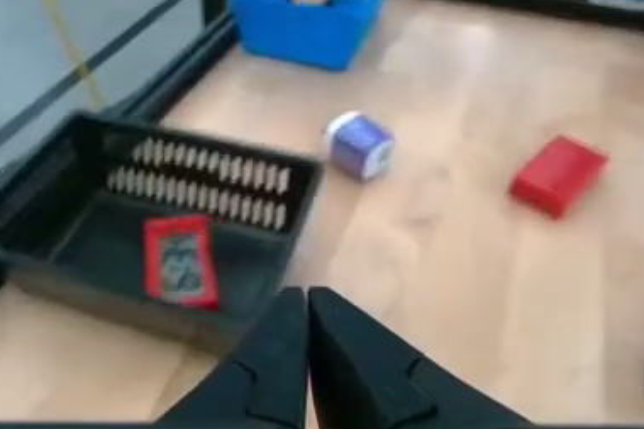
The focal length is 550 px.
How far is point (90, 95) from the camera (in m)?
1.90
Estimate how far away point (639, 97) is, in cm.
41.6
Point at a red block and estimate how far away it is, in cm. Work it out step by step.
Pixel: (556, 177)
Edge pixels: (535, 154), (579, 195)
Size in pixels = sqrt((579 - 535)**2 + (195 - 154)**2) = 60 px
Real size ~ 3.6 cm
Depth = focal length * real size / size in pixels = 550 * 3.6 / 60 = 33.0 cm
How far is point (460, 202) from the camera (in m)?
0.34
